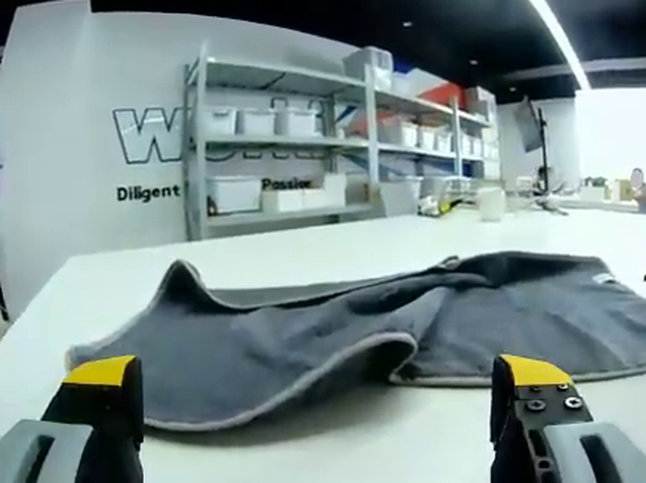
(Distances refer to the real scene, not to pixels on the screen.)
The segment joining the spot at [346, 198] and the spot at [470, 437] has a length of 9ft.
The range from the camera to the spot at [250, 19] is 8ft.
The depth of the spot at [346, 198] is 10ft.
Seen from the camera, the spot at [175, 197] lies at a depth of 8ft.
